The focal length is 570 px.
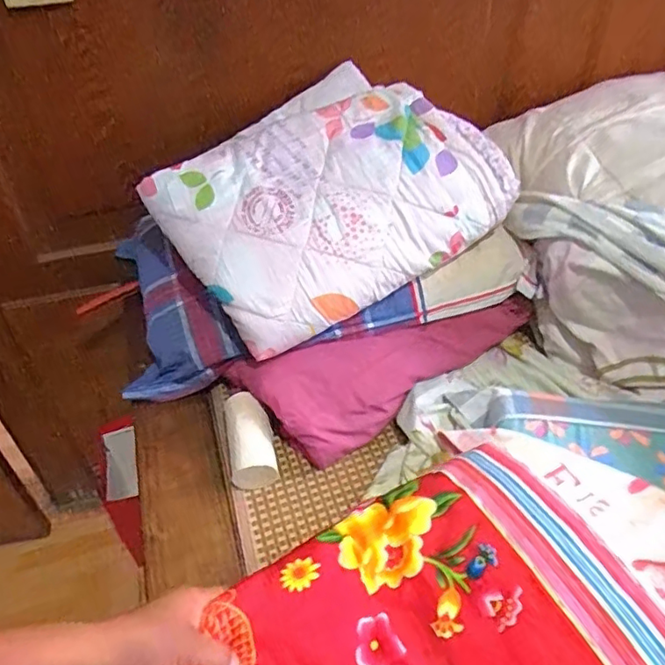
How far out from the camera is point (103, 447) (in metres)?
1.31

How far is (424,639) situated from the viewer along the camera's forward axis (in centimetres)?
50.8

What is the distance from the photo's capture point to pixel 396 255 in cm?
77.6

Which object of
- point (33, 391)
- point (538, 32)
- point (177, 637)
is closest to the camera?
point (177, 637)

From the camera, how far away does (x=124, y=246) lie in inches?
40.94

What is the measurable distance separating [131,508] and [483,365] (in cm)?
75.5

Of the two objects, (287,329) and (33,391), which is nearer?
(287,329)

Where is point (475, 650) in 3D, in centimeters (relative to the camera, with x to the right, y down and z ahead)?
(12.3, 27.4, 49.3)

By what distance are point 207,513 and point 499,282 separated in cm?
52.7

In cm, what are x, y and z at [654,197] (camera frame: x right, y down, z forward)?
(41.8, -17.5, 74.2)

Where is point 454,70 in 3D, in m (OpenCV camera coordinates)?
(0.221, -0.477, 1.042)

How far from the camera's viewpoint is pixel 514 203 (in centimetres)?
84.3

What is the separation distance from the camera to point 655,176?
756 millimetres

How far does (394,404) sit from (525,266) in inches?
11.58

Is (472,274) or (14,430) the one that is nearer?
(472,274)

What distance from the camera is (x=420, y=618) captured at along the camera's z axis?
1.687ft

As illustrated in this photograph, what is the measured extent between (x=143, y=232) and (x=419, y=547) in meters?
0.68

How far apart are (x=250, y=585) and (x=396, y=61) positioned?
2.904 feet

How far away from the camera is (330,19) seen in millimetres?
914

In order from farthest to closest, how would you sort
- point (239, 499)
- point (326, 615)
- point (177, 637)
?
point (239, 499), point (326, 615), point (177, 637)

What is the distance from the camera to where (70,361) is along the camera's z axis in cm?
116.7

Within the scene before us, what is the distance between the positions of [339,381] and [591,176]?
0.45 metres
